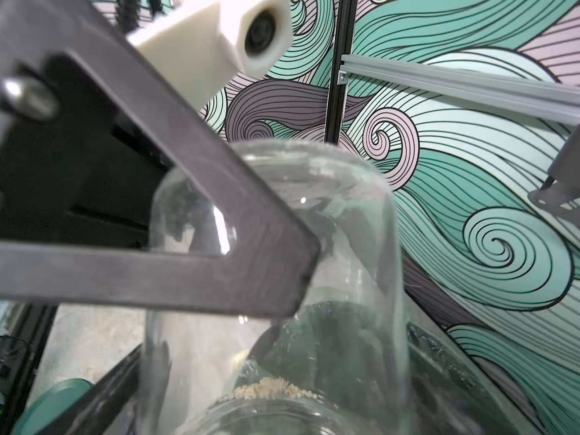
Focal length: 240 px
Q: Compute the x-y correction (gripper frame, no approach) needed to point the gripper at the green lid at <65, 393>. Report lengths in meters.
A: 0.258 m left and 0.240 m down
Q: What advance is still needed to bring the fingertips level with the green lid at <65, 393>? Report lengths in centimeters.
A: 11.8 cm
